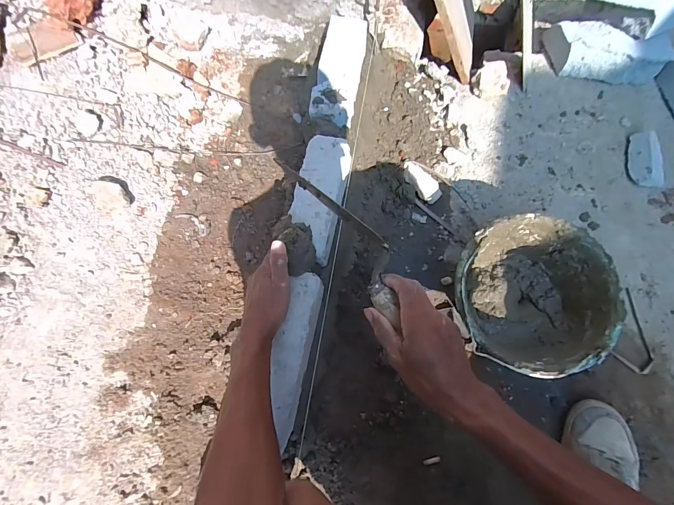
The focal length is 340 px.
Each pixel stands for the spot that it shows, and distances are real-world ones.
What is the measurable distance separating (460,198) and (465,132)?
169 mm

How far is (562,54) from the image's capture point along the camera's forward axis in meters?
0.795

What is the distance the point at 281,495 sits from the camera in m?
0.298

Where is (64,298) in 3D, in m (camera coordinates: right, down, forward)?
(-0.505, 0.086, 0.630)

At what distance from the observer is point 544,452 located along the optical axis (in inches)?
11.34

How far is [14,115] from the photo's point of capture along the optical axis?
28.08 inches

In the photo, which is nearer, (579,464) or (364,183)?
(579,464)

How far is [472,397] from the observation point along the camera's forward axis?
1.057 feet

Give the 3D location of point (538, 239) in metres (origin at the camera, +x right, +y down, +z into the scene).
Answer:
(0.358, -0.023, 0.601)

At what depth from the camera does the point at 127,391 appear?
60.2 cm

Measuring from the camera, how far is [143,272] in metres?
0.674

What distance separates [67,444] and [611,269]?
0.935m

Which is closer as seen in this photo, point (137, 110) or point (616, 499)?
point (616, 499)

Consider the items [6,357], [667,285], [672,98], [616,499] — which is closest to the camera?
[616,499]

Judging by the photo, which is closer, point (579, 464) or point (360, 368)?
point (579, 464)

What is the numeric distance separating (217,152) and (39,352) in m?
0.506

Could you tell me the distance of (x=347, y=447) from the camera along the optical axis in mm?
613

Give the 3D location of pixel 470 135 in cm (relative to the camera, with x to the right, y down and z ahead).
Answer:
(31.1, -27.3, 79.0)

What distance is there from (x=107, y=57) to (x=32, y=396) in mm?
695

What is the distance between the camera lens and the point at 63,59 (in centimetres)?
72.9

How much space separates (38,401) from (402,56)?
1016 millimetres

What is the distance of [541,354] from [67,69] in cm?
108.7

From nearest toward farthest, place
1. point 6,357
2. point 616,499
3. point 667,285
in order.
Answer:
point 616,499
point 6,357
point 667,285
